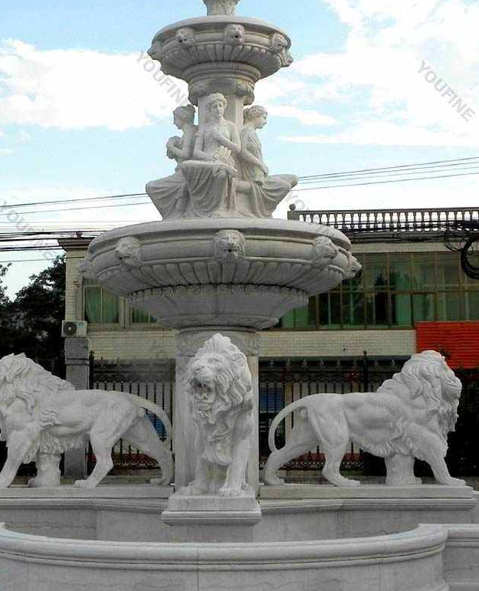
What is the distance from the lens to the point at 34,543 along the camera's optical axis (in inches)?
207

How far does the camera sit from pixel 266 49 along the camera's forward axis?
289 inches

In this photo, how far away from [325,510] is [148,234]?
2.30 metres

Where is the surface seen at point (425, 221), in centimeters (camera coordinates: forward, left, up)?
(2483, -475, 188)

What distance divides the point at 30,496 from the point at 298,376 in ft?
32.0

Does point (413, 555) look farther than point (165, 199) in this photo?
No

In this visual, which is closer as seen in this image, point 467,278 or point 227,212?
point 227,212

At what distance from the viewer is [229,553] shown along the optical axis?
497 centimetres

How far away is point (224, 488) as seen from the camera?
5867mm

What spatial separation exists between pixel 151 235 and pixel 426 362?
7.46 ft

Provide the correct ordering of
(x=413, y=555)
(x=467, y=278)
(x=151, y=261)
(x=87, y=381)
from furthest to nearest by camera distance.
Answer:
(x=467, y=278) → (x=87, y=381) → (x=151, y=261) → (x=413, y=555)

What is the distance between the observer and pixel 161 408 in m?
7.41

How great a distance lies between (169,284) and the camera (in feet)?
22.3

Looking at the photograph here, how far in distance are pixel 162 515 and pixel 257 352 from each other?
6.50ft

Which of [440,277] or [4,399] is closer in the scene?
[4,399]

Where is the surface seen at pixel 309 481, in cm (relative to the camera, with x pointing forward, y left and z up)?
(1335, -95, -254)

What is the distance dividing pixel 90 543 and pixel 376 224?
66.4 ft

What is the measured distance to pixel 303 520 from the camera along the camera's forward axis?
22.2 ft

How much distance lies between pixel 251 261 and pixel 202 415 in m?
1.22

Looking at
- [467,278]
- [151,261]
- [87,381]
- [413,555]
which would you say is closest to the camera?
[413,555]

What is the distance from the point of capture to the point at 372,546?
523 centimetres

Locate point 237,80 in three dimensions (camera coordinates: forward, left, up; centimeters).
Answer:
(753, 2, 168)

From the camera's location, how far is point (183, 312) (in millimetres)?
7024
